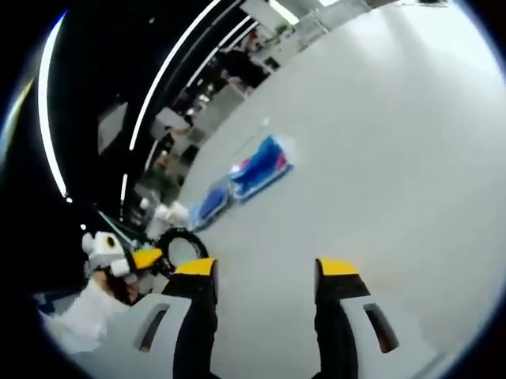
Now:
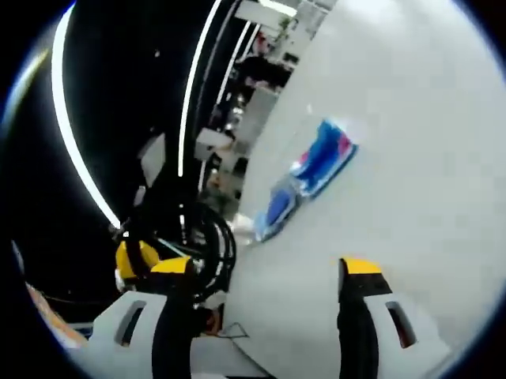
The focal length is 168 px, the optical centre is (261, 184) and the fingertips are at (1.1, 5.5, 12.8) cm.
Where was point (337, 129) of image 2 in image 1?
[278, 146]
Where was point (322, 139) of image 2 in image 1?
[263, 152]
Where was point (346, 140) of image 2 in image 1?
[284, 158]
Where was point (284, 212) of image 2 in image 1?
[215, 209]
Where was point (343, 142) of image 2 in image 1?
[281, 159]
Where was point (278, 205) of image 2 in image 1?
[212, 202]
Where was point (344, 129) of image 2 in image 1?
[285, 148]
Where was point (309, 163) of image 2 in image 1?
[246, 170]
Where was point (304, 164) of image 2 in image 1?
[242, 170]
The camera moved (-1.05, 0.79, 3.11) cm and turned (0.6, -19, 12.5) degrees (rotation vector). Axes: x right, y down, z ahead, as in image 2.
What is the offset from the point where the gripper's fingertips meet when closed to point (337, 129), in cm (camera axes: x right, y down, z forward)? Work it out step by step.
Same point in image 1: (278, 146)
Lens distortion: too large to triangulate
Depth ≈ 23.0 cm
Right of the camera ≈ 11.6 cm
Down from the camera ≈ -8.5 cm
From the fingertips = (right, down, depth) − fingertips = (11.6, -8.5, 23.0) − (1.1, 5.5, 12.8) = (10.5, -14.0, 10.2) cm
If I closed now, would that point be between the fingertips? no
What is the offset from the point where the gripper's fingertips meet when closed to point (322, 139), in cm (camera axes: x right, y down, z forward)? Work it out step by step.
Same point in image 1: (263, 152)
Lens distortion: small
With the camera's turn undone = (263, 152) rotated by (-0.6, 19, -12.5) degrees = (313, 146)
Parallax in x = 313 − 322 = -9 px, too small to triangulate
Depth ≈ 24.6 cm
Right of the camera ≈ 9.7 cm
Down from the camera ≈ -7.2 cm
From the fingertips = (right, down, depth) − fingertips = (9.7, -7.2, 24.6) − (1.1, 5.5, 12.8) = (8.6, -12.7, 11.8) cm
If I closed now, would that point be between the fingertips? no
